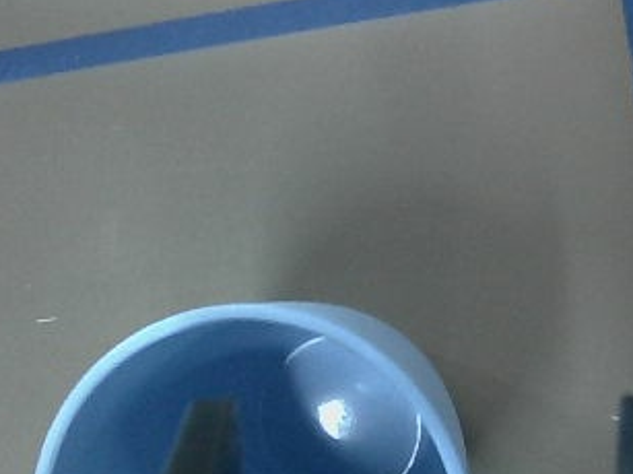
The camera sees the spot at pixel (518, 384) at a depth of 260 millimetres.
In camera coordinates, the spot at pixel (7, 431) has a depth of 288 millimetres.
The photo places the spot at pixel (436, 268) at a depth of 264 millimetres.
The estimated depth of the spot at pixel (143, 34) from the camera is 279 millimetres.
